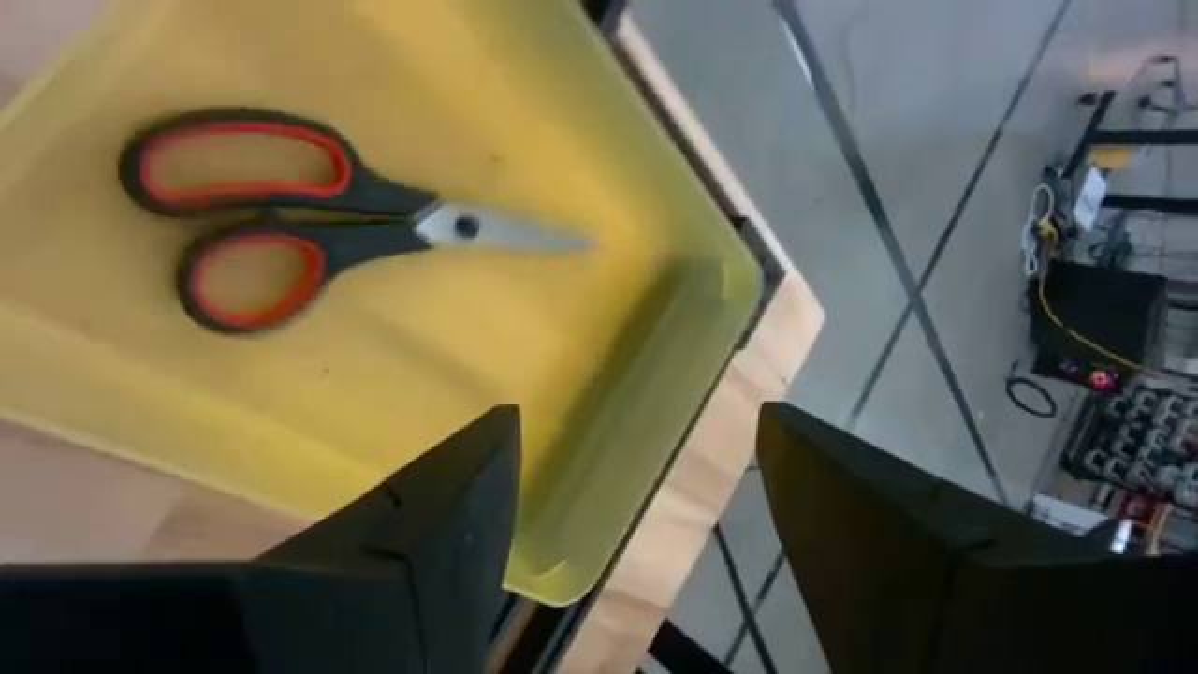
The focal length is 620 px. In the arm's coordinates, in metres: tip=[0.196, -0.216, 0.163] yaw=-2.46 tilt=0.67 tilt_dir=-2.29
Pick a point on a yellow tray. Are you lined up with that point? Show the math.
Yellow tray: at (480, 100)
Where the gripper would land if lowered straight down: (354, 292)
Offset right in the image ≈ 0.058 m
Offset up in the image ≈ 0.076 m
Image right, in the arm's axes = (cos(yaw), sin(yaw)) = (cos(-2.46), sin(-2.46)) = (-0.777, -0.630)
Image up, in the arm's axes = (-sin(yaw), cos(yaw)) = (0.630, -0.777)
Move = offset right × image right + offset up × image up = 0.058 × (-0.777, -0.630) + 0.076 × (0.630, -0.777) = (0.003, -0.096) m
Goal = tip + move = (0.196, -0.216) + (0.003, -0.096) = (0.199, -0.312) m
Distance to move = √(0.003² + (-0.096)²) = 0.096 m
Lined up (within 0.02 m)? 0.096 ≥ 0.02, so no
